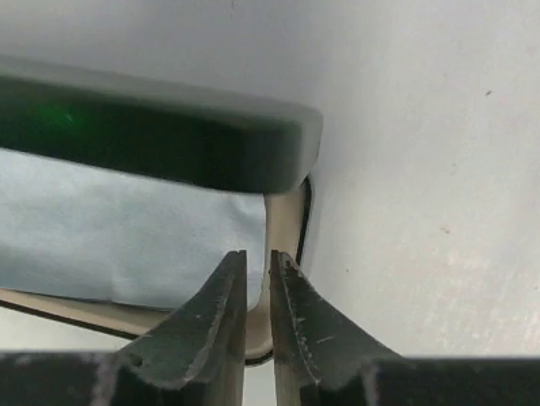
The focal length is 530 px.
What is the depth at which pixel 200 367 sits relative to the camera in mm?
76

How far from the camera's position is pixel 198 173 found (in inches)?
3.79

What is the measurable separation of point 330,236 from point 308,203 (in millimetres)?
13

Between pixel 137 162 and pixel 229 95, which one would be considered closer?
pixel 137 162

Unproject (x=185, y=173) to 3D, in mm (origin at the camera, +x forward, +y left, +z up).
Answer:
(96, 15, 5)

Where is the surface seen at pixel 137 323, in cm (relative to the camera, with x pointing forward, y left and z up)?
(18.2, 4.6, -4.2)

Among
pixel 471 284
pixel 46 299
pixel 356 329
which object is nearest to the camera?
pixel 356 329

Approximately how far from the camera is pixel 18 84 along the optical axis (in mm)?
98

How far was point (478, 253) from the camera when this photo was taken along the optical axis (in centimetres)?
16.6

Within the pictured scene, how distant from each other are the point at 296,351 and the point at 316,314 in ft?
0.045

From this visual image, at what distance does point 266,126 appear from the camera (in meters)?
0.099

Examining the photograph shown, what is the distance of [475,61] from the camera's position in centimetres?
16.2

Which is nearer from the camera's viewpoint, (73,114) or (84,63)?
(73,114)

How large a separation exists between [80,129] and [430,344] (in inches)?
5.05

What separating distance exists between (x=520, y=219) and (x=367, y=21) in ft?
0.255

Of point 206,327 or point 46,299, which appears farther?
point 46,299

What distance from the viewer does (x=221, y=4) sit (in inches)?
6.87

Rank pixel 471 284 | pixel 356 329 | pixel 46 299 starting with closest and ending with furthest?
pixel 356 329 < pixel 471 284 < pixel 46 299

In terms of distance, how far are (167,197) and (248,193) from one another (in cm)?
7.8

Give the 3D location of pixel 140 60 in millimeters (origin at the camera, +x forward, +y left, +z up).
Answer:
(181, 44, 49)

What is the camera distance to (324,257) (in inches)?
6.88

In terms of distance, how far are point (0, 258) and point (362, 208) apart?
13.3 centimetres

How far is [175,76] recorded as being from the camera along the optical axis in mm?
179
